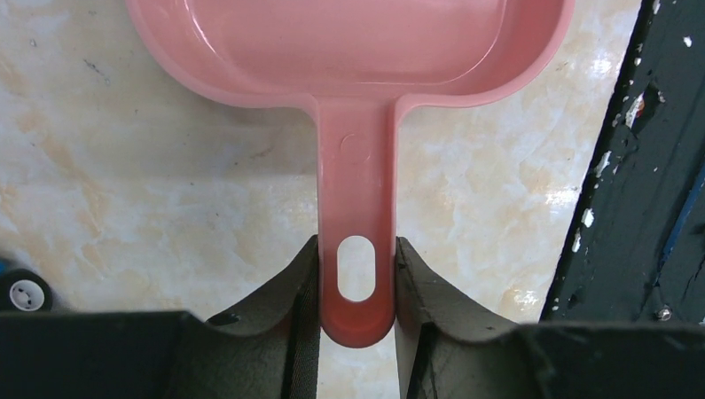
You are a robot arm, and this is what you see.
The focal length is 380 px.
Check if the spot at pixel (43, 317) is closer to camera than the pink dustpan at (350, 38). yes
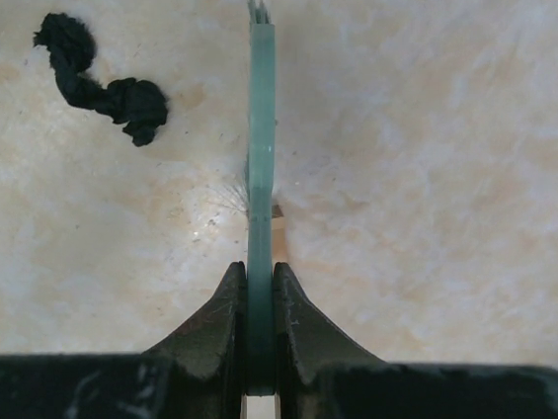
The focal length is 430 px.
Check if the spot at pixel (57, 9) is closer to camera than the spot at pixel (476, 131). yes
